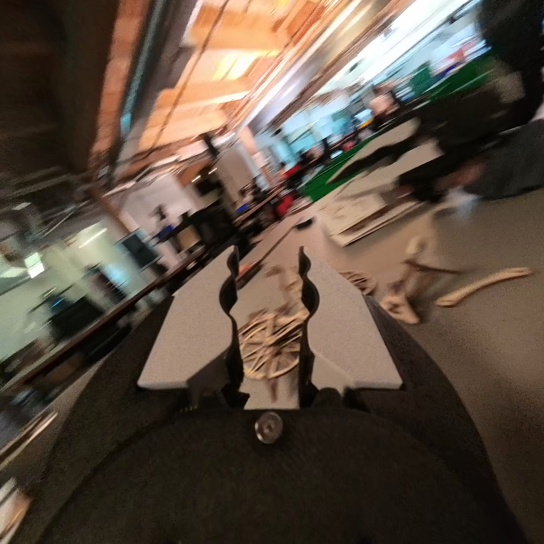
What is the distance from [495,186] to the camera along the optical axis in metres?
0.241

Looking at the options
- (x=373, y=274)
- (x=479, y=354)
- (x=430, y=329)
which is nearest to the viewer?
(x=479, y=354)

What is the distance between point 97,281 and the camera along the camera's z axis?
16.242 ft

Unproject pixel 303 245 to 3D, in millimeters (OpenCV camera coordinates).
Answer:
(72, -61, 517)

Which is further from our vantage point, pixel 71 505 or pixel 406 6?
pixel 406 6

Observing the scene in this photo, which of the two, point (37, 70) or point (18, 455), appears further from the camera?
point (37, 70)

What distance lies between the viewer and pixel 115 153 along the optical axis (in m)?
3.881

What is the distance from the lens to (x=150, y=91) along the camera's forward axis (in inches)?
113.96

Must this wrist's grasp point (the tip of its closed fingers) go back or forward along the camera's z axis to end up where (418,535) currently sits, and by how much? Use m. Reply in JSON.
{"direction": "back", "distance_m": 0.115}

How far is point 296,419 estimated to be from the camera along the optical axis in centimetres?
5.1

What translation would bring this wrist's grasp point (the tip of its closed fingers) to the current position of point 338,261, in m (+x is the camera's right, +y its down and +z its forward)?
(0.102, -0.002, 0.198)

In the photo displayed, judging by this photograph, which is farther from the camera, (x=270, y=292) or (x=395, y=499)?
(x=270, y=292)

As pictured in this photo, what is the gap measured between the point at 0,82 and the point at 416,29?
635.3 cm

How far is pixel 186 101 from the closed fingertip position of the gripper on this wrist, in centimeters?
568.8

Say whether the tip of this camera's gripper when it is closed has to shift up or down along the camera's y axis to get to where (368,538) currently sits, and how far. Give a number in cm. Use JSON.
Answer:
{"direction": "down", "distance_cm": 5.9}

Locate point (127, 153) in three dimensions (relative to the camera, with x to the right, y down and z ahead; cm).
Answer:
(-250.3, -205.7, 395.0)

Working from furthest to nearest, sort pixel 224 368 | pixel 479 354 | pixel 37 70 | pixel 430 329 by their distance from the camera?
1. pixel 37 70
2. pixel 430 329
3. pixel 479 354
4. pixel 224 368

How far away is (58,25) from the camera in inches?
92.58

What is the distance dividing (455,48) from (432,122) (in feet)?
17.554

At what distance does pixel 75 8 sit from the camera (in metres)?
2.125

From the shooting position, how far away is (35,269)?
4530mm

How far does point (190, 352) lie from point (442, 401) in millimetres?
71

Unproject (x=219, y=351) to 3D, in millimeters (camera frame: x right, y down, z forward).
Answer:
(-16, 25, 71)

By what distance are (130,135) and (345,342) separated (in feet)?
14.996

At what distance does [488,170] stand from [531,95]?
0.061 metres

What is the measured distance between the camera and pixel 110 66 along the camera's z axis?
2.786 m

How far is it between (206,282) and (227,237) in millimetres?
2325
